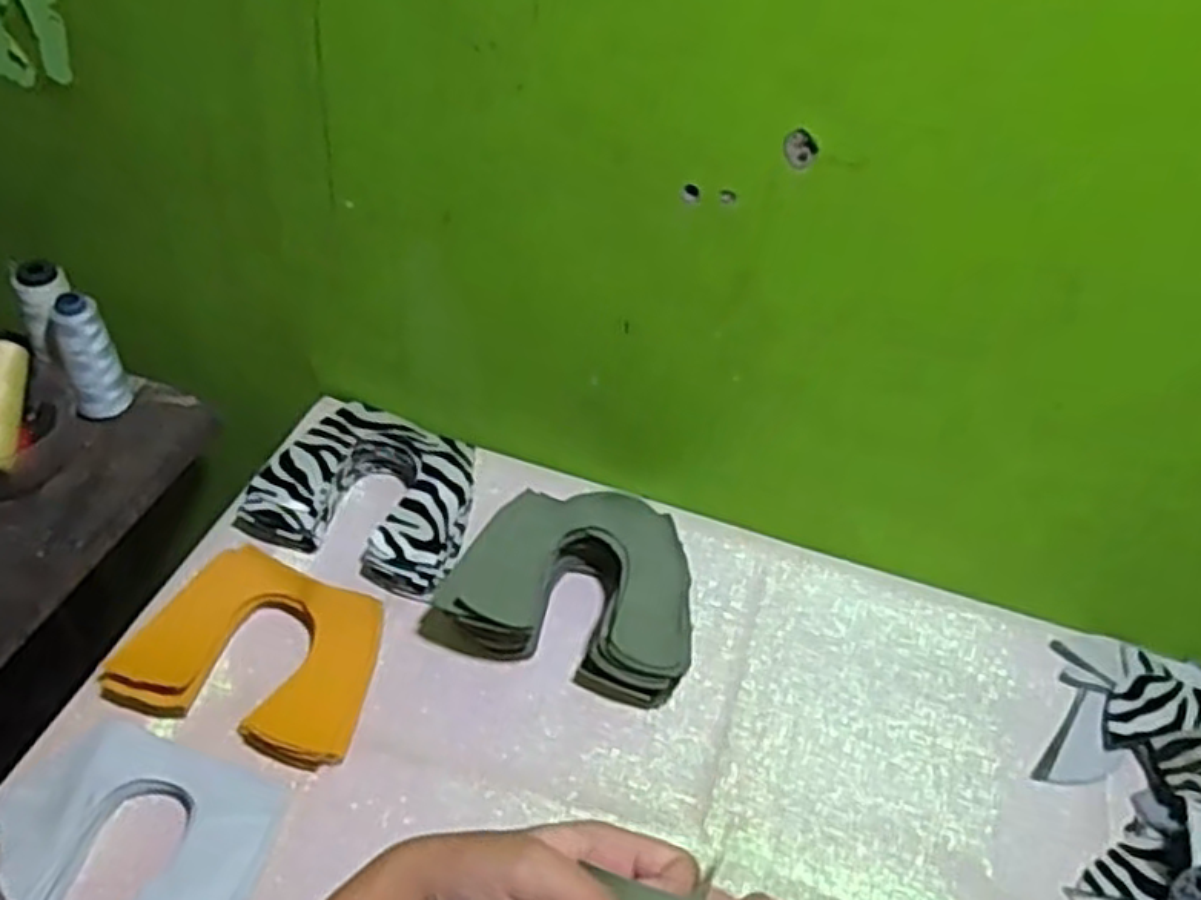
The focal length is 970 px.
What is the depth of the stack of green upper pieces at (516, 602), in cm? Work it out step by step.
Edge pixels: (420, 628), (692, 626)
Actual size ~ 20.0 cm
Size in pixels = sqrt((692 - 420)**2 + (628 - 626)**2) = 272 px
Depth = focal length * actual size / size in pixels = 970 * 20.0 / 272 = 71.3 cm
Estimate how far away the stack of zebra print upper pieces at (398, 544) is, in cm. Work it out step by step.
Edge pixels: (252, 476), (458, 556)
Actual size ~ 17.4 cm
Size in pixels = sqrt((458 - 252)**2 + (556 - 476)**2) = 221 px
Depth = focal length * actual size / size in pixels = 970 * 17.4 / 221 = 76.4 cm
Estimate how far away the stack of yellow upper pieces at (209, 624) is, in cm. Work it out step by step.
Edge pixels: (109, 657), (352, 741)
Actual size ~ 17.5 cm
Size in pixels = sqrt((352 - 109)**2 + (741 - 657)**2) = 257 px
Depth = focal length * actual size / size in pixels = 970 * 17.5 / 257 = 66.1 cm
